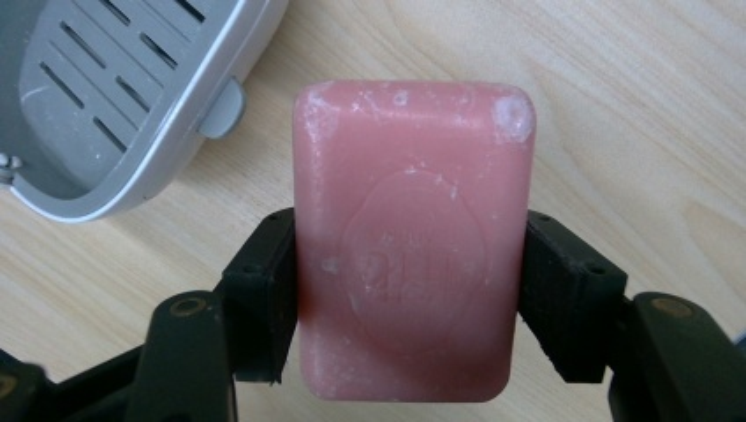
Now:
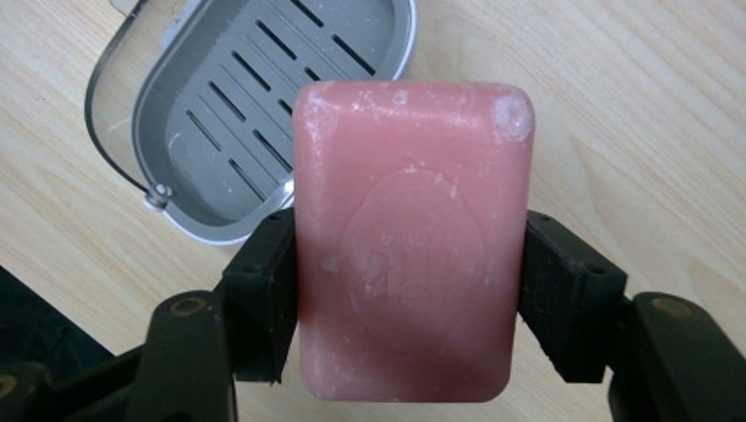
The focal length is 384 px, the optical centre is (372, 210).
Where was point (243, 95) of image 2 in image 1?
[101, 35]
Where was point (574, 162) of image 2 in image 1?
[531, 91]
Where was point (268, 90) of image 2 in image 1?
[127, 24]
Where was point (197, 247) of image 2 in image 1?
[105, 234]
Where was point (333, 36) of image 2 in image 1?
out of view
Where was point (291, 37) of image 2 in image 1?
out of view
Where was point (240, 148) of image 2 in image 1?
[103, 102]
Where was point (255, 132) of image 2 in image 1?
[119, 80]
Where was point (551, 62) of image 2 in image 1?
out of view
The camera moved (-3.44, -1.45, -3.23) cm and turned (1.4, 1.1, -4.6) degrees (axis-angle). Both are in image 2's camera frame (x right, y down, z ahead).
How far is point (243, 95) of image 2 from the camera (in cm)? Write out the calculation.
Match in image 1: (101, 35)
Lens distortion: small
With the camera's turn undone = (101, 35) rotated by (-1.4, -1.1, 4.6) degrees = (108, 23)
Parallax in x = 108 - 243 = -135 px
Pixels from centre = 108 - 372 = -264 px
Depth = (focal length * move right - pixels from centre * move ahead) / parallax = (384 * (-3.44) - (-264) * (-3.23)) / (-135) = (-1320.96 - 852.72) / (-135) = -2173.68 / (-135) = 16.1 cm
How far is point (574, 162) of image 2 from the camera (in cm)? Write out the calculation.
Match in image 1: (531, 91)
Lens distortion: small
With the camera's turn undone = (531, 91) rotated by (-1.4, -1.1, 4.6) degrees = (530, 115)
Parallax in y = 115 - 162 = -47 px
Pixels from centre = 115 - 210 = -95 px
Depth = (focal length * move down - pixels from centre * move ahead) / parallax = (384 * (-1.45) - (-95) * (-3.23)) / (-47) = (-556.8 - 306.85) / (-47) = -863.65 / (-47) = 18.4 cm
